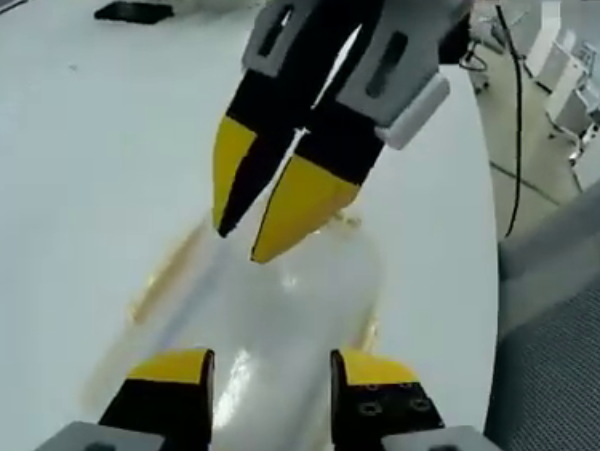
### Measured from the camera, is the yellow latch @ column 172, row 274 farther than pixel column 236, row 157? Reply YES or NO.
YES

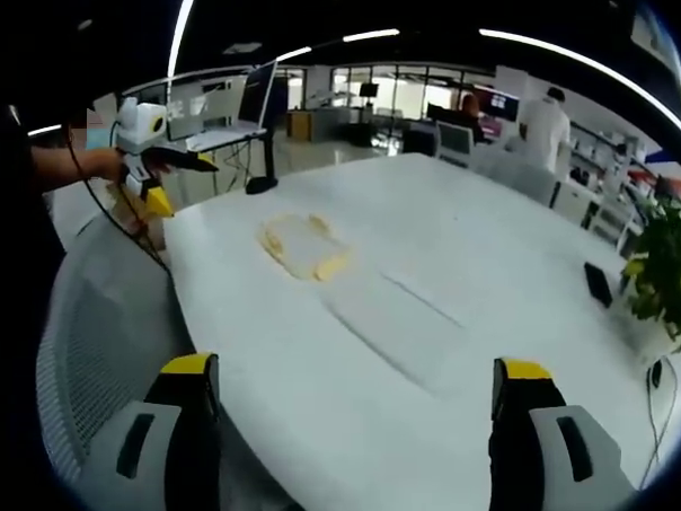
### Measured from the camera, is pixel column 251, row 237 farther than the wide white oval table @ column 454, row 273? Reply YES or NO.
YES

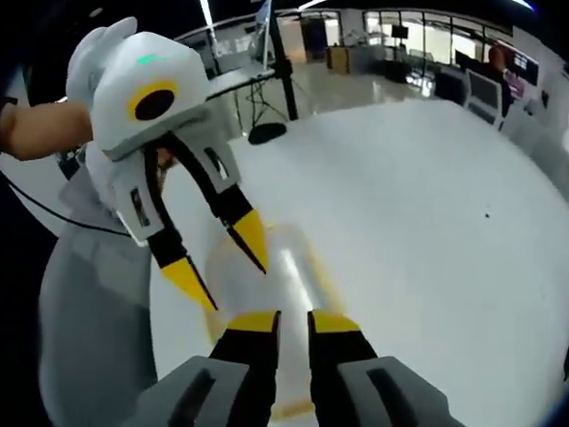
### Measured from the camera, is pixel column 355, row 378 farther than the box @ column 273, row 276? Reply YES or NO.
NO

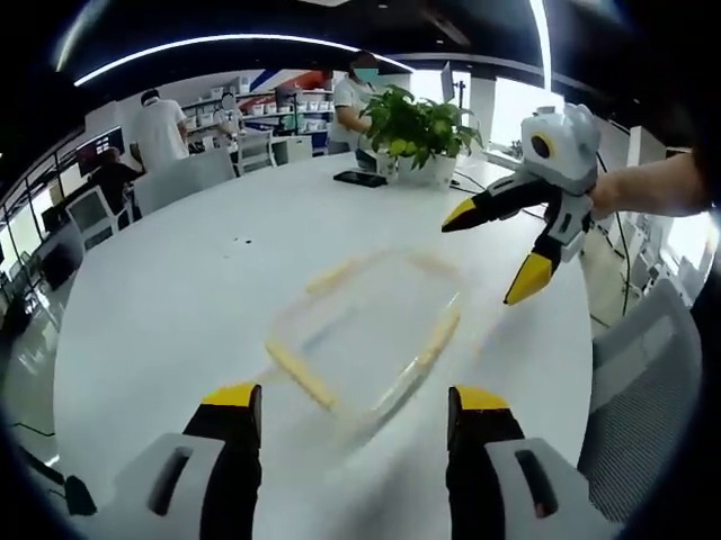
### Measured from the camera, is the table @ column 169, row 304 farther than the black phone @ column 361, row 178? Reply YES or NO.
NO

